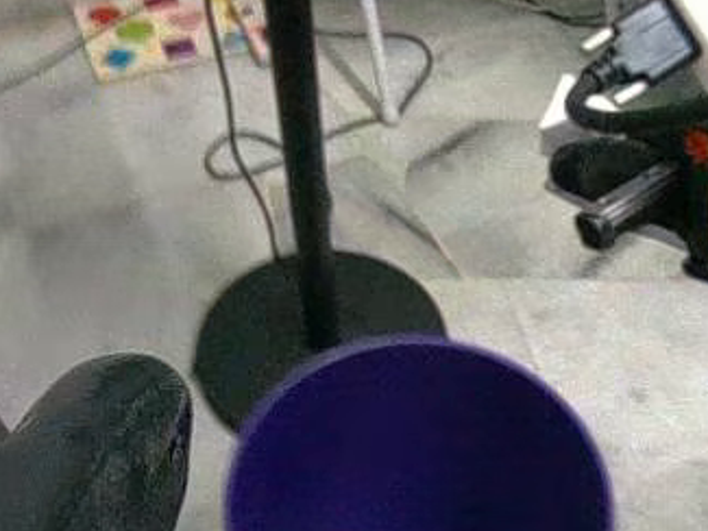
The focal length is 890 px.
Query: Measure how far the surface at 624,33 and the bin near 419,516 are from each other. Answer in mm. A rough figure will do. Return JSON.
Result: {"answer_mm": 648}
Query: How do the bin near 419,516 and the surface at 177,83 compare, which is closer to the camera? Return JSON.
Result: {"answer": "bin near 419,516"}
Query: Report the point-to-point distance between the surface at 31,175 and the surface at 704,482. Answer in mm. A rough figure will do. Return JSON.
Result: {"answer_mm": 885}
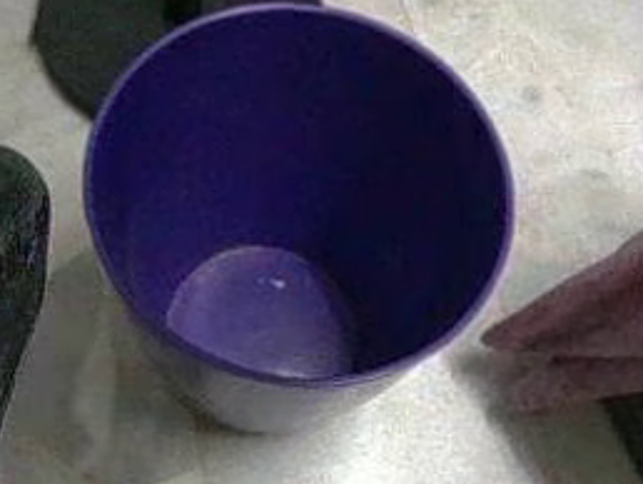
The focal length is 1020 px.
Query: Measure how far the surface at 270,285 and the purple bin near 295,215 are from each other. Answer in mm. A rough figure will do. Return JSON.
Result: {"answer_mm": 66}
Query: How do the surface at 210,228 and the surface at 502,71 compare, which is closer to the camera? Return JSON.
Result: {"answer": "surface at 210,228"}
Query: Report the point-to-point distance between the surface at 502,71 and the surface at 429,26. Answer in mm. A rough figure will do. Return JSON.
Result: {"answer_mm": 87}
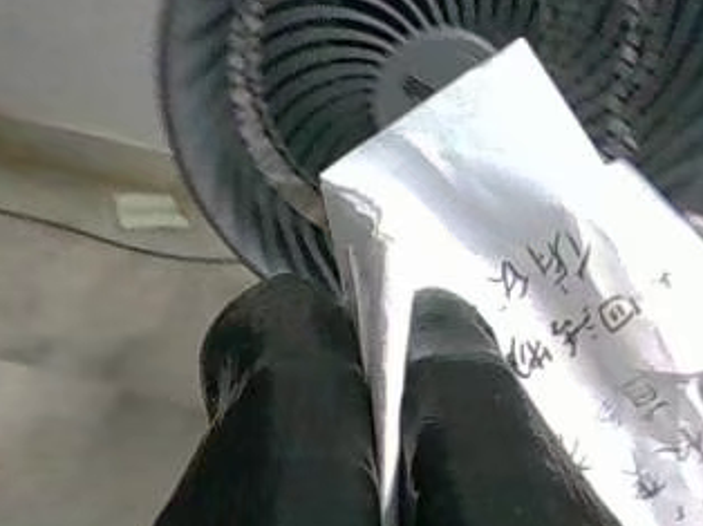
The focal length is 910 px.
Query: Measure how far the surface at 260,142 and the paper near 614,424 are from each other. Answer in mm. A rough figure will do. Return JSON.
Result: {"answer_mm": 342}
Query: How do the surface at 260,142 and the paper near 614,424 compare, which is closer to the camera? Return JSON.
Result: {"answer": "paper near 614,424"}
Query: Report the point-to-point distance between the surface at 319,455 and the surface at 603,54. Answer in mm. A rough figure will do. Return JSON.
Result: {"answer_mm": 372}
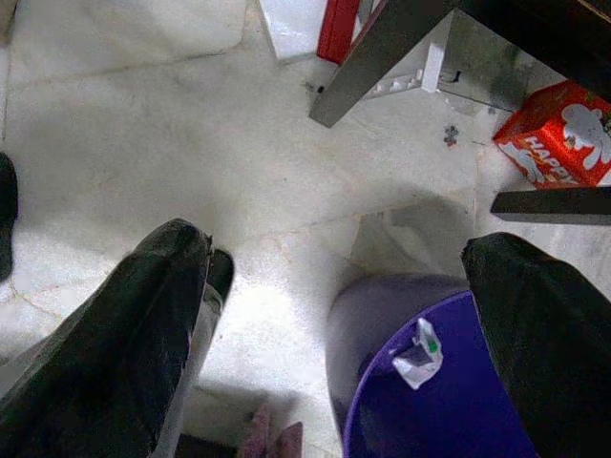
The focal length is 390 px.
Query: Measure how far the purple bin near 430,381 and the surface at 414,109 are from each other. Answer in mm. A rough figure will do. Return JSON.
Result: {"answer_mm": 427}
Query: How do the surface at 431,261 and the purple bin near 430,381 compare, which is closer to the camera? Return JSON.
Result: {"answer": "purple bin near 430,381"}
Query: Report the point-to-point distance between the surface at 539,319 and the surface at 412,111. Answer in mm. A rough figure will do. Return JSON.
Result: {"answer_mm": 615}
